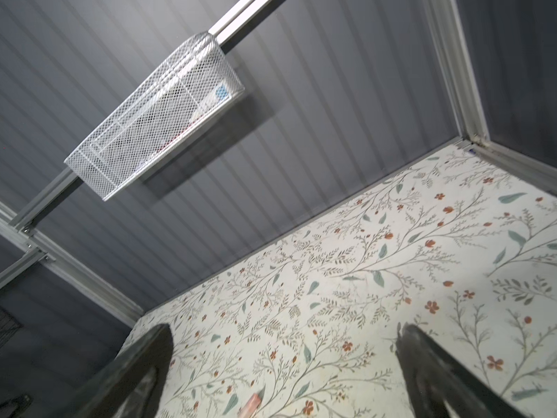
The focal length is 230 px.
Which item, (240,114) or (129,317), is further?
(129,317)

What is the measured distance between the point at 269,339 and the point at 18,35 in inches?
31.08

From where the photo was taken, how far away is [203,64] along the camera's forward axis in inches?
16.99

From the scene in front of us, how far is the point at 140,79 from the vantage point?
1.767ft

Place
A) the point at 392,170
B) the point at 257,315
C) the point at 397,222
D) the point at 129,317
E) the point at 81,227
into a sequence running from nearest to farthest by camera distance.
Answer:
1. the point at 397,222
2. the point at 257,315
3. the point at 392,170
4. the point at 81,227
5. the point at 129,317

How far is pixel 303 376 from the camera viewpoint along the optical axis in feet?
1.135

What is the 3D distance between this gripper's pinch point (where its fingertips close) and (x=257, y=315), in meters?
0.438

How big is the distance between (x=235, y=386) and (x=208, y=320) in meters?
0.217

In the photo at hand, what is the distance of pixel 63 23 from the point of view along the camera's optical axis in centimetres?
50.0

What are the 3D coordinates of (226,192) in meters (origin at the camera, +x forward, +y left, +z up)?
(0.650, 0.142, 0.044)

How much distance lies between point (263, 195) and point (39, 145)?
588 mm

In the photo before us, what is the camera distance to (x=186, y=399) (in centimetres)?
45.4

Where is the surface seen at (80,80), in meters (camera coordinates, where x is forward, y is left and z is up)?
(0.549, 0.453, 0.274)

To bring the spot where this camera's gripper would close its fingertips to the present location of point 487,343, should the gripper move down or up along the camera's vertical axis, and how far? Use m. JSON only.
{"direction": "down", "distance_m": 0.086}

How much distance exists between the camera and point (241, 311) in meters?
0.538

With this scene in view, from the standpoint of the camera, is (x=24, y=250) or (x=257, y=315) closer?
(x=257, y=315)

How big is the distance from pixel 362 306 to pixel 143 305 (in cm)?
85.5

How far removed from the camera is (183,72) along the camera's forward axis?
44.0 centimetres

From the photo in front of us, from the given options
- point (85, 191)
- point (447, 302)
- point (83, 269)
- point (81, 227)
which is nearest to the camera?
point (447, 302)

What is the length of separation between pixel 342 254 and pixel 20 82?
2.673 ft

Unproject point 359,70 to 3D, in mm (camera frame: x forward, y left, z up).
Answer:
(489, -174, 276)

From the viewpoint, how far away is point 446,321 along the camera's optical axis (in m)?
0.283

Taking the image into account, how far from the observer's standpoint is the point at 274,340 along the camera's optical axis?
0.425 metres

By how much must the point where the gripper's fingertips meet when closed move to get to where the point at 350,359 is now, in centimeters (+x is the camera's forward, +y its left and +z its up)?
(22.5, -9.6, -14.4)

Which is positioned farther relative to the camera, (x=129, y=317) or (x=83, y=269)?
(x=129, y=317)

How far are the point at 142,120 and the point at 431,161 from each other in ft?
2.044

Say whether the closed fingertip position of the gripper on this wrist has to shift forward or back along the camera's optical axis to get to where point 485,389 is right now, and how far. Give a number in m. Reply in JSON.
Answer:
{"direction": "back", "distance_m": 0.035}
